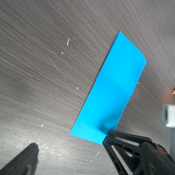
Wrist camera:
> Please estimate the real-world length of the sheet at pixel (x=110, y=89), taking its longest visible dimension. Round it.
21 cm
